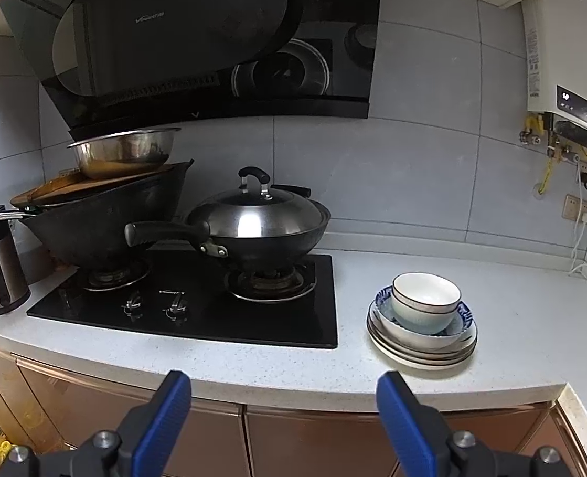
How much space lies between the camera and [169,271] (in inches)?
28.74

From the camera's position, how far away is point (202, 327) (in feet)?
1.712

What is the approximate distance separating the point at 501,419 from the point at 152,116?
40.03 inches

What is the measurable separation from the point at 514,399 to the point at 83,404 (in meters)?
0.781

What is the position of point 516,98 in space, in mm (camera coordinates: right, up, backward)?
(637, 434, -707)

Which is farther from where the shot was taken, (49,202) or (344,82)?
(344,82)

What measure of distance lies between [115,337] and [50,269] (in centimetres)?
47.3

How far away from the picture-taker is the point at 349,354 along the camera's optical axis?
1.535 ft

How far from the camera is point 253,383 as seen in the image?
406mm

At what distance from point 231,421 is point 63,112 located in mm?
908

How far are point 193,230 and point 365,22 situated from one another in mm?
547

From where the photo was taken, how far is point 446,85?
2.383ft

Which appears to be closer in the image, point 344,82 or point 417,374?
point 417,374

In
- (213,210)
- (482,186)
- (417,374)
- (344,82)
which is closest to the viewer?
(417,374)

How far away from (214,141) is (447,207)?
65.7cm

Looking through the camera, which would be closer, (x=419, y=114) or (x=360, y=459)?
(x=360, y=459)

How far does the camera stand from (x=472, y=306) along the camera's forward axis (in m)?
0.611

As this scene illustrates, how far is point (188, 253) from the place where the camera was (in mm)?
841

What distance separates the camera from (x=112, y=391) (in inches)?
17.26

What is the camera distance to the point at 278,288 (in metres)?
0.642

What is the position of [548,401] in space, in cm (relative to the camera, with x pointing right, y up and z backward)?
(46.4, -26.5, -38.4)

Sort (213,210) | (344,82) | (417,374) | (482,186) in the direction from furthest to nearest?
(482,186)
(344,82)
(213,210)
(417,374)

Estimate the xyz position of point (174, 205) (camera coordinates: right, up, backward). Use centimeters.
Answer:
(-26.3, 8.0, -68.8)
